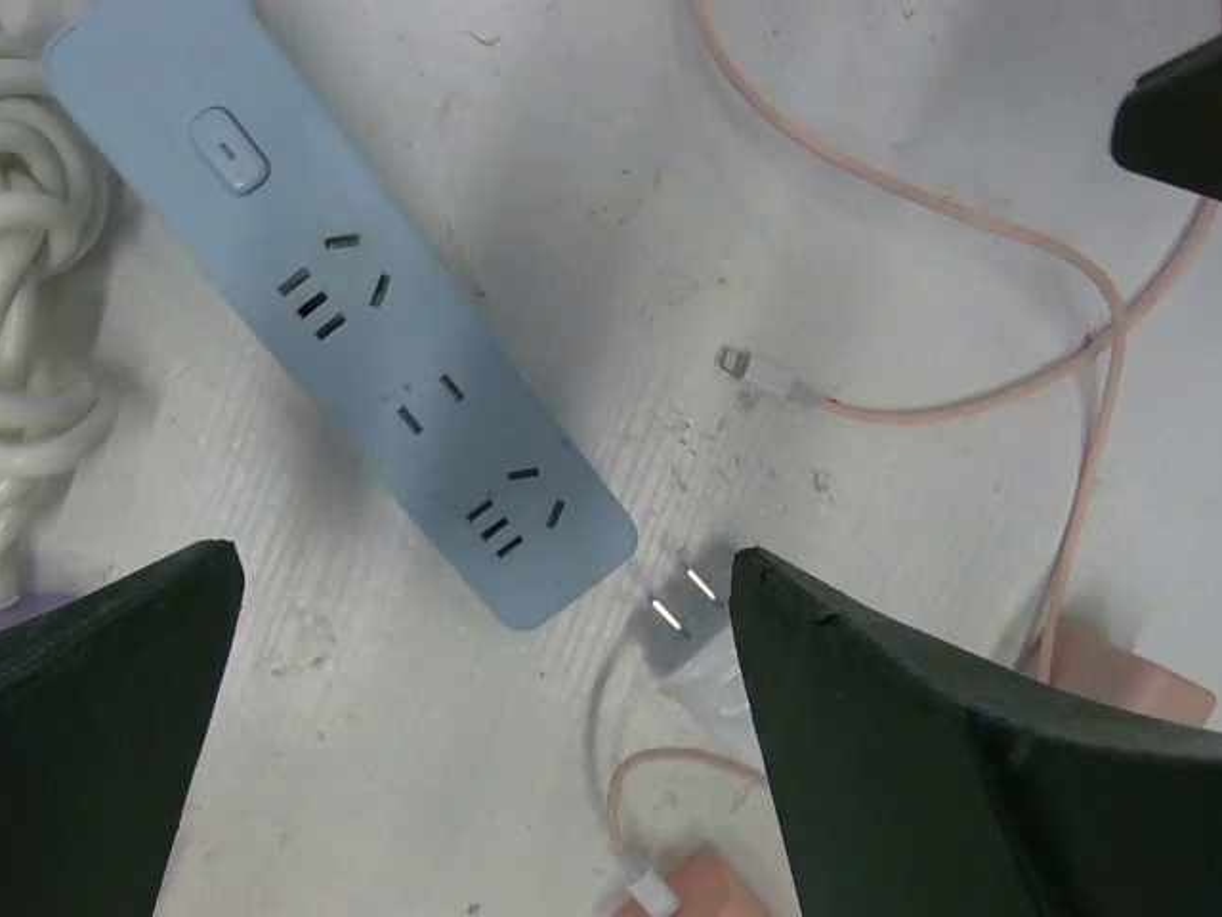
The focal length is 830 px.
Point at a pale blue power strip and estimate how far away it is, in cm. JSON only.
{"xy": [197, 109], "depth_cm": 17.4}
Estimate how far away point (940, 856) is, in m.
0.076
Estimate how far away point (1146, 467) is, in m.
0.252
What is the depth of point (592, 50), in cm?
21.9
